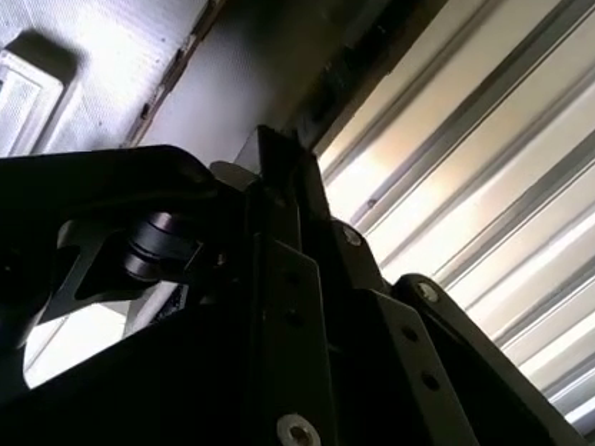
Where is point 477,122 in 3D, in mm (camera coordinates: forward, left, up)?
(172, -53, 30)

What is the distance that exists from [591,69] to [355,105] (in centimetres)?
7.3

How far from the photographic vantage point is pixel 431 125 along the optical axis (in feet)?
0.562

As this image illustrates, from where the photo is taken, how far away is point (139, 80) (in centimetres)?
15.0

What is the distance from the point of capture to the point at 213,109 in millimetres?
156

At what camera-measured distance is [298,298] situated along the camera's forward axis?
0.284ft

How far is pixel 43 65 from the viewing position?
0.139 m

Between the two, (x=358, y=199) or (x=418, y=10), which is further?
(x=358, y=199)

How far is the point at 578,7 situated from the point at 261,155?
0.097 meters

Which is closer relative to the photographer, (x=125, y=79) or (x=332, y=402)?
(x=332, y=402)

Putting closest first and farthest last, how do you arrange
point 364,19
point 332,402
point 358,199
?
point 332,402 < point 364,19 < point 358,199

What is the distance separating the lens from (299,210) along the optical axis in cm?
12.9

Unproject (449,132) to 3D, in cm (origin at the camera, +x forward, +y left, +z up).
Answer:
(17.3, -4.6, 2.8)

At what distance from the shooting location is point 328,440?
0.216 feet

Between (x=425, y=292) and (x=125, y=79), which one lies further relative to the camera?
(x=125, y=79)

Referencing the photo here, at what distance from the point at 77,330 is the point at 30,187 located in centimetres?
13.7

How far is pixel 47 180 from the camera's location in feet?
0.282

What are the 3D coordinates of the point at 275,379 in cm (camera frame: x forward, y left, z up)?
(6.9, 0.3, -1.9)

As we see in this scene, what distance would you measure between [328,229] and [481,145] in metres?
0.078

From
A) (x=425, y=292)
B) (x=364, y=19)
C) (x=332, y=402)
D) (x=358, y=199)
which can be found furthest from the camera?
(x=358, y=199)

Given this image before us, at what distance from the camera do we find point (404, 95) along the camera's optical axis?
16.5cm

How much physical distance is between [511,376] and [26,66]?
129 mm

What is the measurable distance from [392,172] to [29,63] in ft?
0.359
